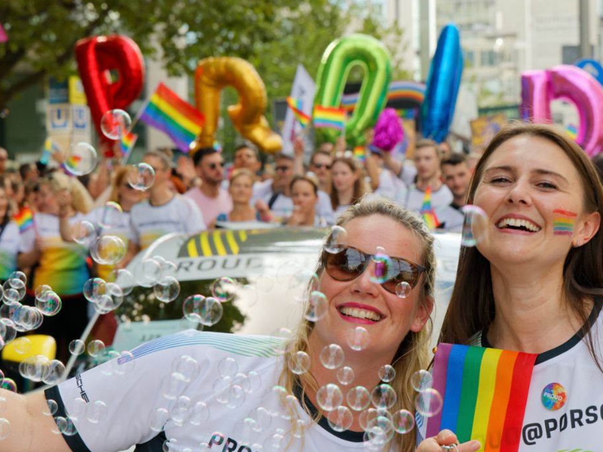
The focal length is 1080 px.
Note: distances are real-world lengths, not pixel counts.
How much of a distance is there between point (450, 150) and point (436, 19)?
50.7m

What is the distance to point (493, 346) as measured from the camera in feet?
8.63

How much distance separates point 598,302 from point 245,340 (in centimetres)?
90

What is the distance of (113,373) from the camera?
267 centimetres

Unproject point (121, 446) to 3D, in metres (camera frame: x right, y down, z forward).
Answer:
(-0.44, 0.54, 2.67)

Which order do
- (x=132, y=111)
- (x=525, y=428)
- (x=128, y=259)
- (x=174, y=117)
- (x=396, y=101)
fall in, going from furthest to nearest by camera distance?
(x=132, y=111) > (x=396, y=101) > (x=174, y=117) > (x=128, y=259) > (x=525, y=428)

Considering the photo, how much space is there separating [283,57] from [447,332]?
32.9 metres

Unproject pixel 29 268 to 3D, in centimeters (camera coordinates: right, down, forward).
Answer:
(-194, 31, 780)

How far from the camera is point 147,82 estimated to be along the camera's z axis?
117 ft

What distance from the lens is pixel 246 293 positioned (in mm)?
4519

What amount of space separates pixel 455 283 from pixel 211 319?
0.76m

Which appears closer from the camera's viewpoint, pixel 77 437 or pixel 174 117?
pixel 77 437

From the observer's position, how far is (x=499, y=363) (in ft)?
8.06

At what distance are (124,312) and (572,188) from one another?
256 centimetres

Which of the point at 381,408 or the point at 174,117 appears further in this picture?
the point at 174,117

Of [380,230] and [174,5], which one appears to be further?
[174,5]

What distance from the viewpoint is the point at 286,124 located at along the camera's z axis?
42.7 feet

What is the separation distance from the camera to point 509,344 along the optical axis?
2.60 metres

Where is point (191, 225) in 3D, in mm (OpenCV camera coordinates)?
(-775, -7, 7623)

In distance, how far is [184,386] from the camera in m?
2.64

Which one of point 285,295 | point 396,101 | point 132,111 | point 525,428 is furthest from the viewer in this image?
point 132,111

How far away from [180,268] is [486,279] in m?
2.25

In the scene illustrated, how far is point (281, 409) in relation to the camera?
2.56 metres
